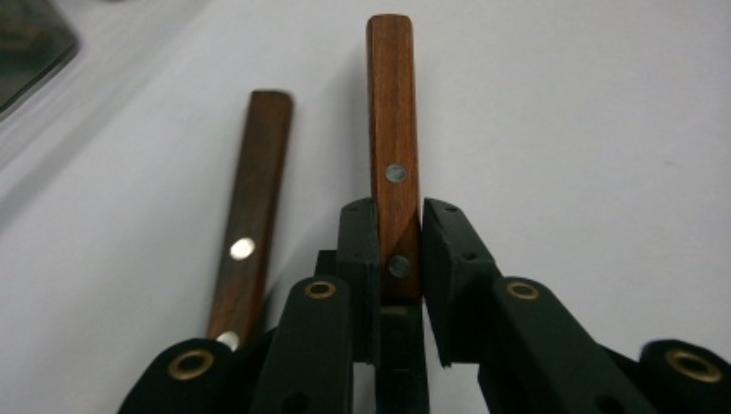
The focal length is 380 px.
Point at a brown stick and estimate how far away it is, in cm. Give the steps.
Position in the image: (393, 164)
Edges: (370, 160), (415, 159)
Span in the image = √((415 - 370)² + (160 - 159)²) = 45 px
Physical span ≈ 1.1 cm
Depth = focal length · physical span / span in the image = 380 · 1.1 / 45 = 9.3 cm
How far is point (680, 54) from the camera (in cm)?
17.2
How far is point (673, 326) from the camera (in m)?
0.121
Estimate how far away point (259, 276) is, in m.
0.110
